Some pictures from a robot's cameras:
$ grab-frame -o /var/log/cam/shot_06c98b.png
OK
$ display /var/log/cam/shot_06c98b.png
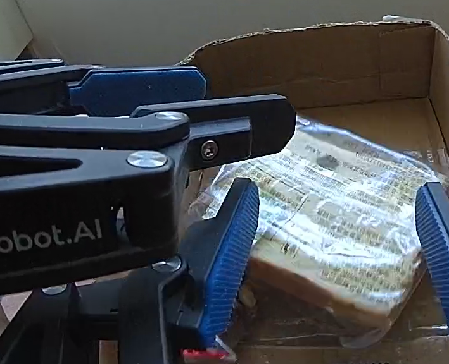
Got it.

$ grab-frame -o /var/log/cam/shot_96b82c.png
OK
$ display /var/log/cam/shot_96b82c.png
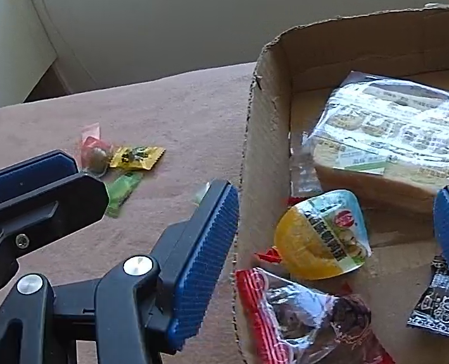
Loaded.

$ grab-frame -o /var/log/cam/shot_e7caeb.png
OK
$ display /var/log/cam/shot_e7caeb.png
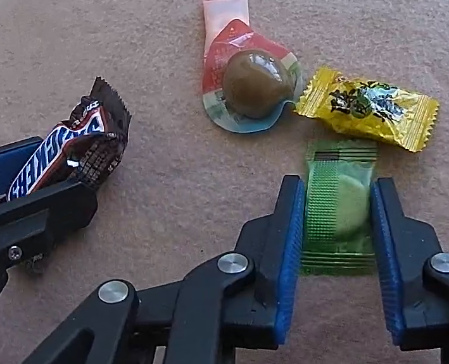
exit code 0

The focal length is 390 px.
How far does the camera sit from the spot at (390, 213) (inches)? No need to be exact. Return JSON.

{"value_in": 4}

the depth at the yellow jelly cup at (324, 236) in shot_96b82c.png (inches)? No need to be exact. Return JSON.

{"value_in": 7}

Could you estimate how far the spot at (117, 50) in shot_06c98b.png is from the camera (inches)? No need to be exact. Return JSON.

{"value_in": 32}

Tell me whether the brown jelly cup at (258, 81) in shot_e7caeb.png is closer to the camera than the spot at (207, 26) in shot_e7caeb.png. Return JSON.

{"value": true}

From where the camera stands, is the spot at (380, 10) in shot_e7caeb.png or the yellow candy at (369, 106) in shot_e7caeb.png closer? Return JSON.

{"value": "yellow candy at (369, 106) in shot_e7caeb.png"}

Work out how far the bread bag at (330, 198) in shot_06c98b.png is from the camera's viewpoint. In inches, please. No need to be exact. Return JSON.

{"value_in": 7}

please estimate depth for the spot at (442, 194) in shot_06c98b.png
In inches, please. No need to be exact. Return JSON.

{"value_in": 4}

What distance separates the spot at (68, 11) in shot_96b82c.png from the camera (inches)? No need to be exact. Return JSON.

{"value_in": 31}

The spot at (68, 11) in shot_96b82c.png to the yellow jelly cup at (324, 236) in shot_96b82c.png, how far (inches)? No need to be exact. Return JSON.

{"value_in": 33}

